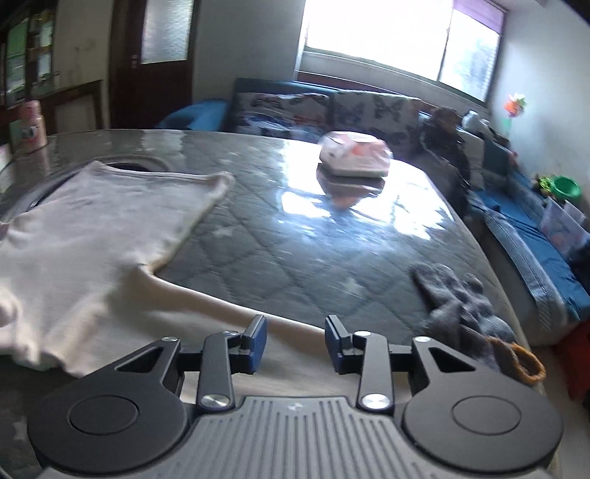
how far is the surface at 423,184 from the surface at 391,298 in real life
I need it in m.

Approx. 0.362 m.

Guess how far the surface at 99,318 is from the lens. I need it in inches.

Approx. 6.7 in.

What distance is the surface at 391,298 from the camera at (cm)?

Approx. 24.5 cm.

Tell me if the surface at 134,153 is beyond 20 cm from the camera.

Yes.

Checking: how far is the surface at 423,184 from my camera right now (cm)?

Approx. 50.4 cm.

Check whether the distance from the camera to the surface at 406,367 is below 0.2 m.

Yes.

